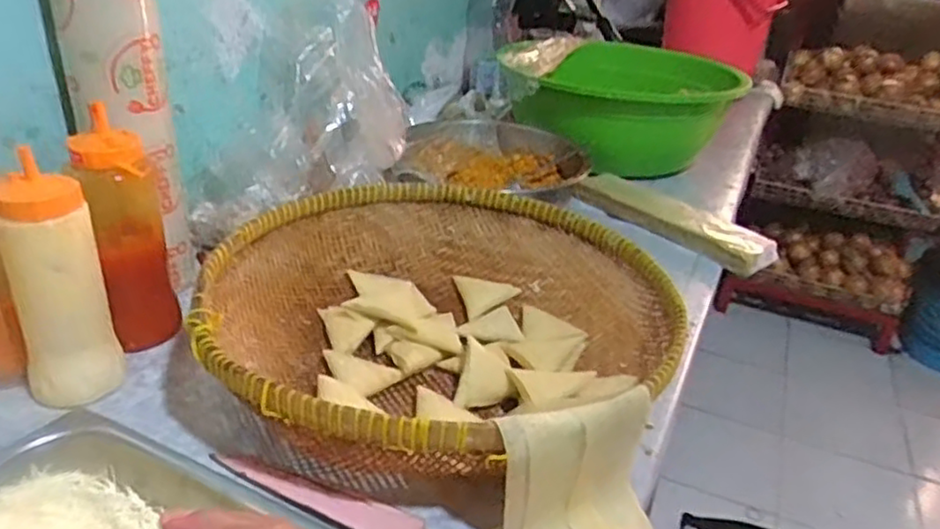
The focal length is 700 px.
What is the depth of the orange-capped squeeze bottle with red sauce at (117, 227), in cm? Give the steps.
Edge pixels: (91, 103), (161, 344)
True span ≈ 23.4 cm
Apparent span = √((161 − 91)² + (344 − 103)²) = 251 px
Depth = focal length × true span / apparent span = 700 × 23.4 / 251 = 65.3 cm
